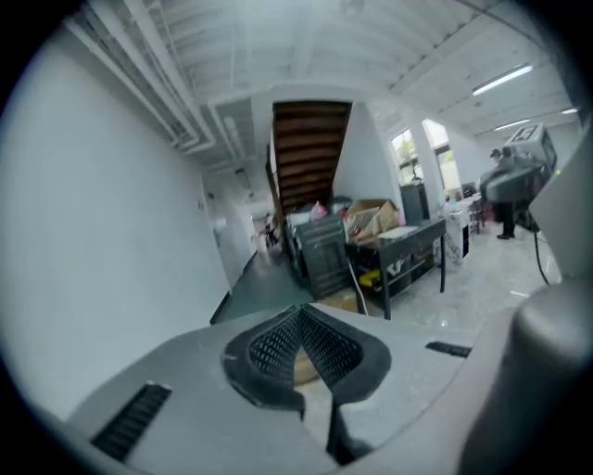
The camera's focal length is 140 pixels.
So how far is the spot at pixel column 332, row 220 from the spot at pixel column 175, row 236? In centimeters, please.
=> Just about 164.7cm.
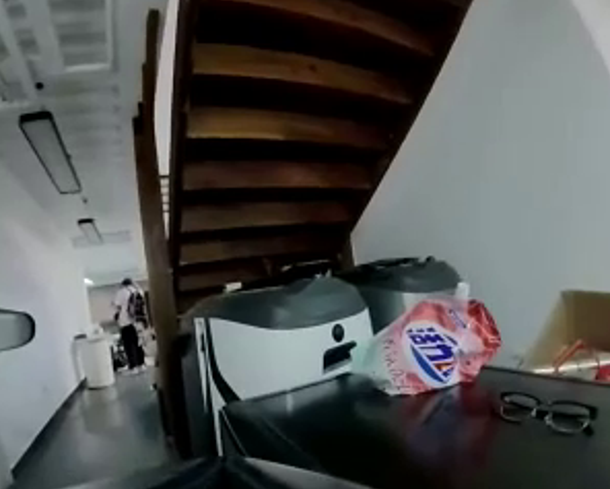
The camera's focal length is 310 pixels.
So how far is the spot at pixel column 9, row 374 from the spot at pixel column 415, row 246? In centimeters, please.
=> Just about 295.0cm.
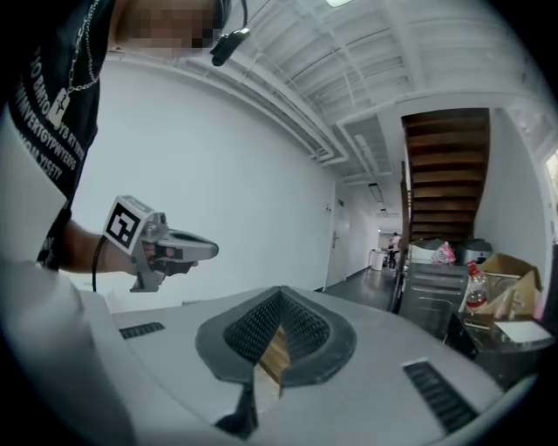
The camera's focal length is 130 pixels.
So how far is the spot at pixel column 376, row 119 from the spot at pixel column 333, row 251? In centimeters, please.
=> Just about 229.9cm.
